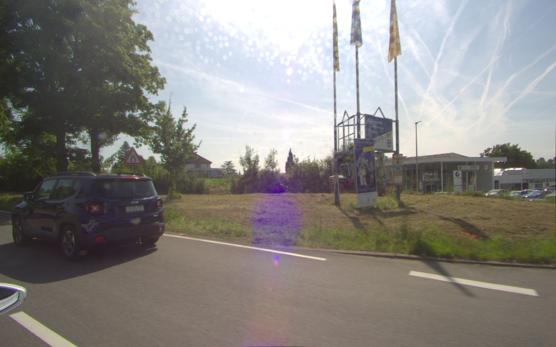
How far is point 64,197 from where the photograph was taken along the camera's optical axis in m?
5.66

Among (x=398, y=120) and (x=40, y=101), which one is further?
(x=40, y=101)

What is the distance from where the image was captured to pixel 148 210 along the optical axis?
18.1ft

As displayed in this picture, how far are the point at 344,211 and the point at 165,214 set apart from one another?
8810mm

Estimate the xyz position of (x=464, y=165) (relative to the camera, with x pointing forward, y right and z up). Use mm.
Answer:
(52076, 34133, 2302)

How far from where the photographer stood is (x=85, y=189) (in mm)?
5319

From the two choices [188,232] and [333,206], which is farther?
[333,206]

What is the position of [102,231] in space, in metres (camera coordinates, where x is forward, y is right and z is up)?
(4.86, -3.01, -0.87)

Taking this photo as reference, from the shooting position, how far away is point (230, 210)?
40.0ft

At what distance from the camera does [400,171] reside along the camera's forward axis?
14.9m

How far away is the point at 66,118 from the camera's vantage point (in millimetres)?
18269

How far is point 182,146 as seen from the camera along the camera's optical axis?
18.3 meters

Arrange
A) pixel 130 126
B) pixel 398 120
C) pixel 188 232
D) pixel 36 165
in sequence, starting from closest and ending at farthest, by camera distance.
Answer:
1. pixel 188 232
2. pixel 398 120
3. pixel 130 126
4. pixel 36 165

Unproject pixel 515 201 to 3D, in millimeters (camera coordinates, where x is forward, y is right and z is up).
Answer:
(13462, 11231, -1063)

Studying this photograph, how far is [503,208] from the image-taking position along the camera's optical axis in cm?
1119

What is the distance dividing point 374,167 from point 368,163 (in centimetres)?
48

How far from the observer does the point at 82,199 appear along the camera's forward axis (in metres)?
5.27

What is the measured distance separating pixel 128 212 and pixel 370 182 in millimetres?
10650

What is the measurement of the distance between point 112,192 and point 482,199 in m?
16.5

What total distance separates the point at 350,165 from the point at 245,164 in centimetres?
1127

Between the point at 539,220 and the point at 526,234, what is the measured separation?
94.9 inches

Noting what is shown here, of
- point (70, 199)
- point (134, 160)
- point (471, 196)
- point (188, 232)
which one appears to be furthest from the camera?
point (471, 196)

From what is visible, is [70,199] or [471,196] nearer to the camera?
[70,199]
